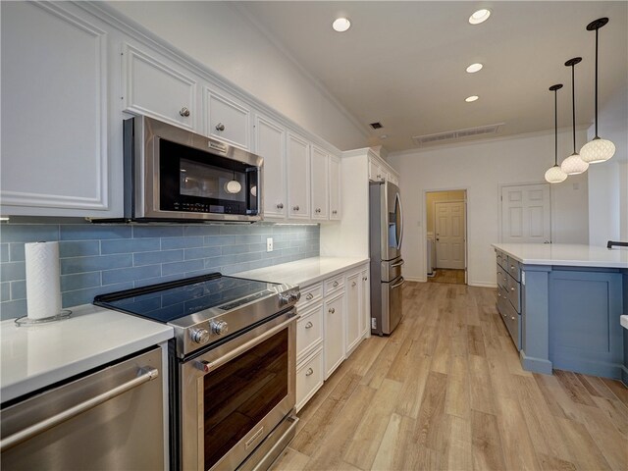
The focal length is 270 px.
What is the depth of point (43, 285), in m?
1.02
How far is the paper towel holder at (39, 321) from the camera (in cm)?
102.9
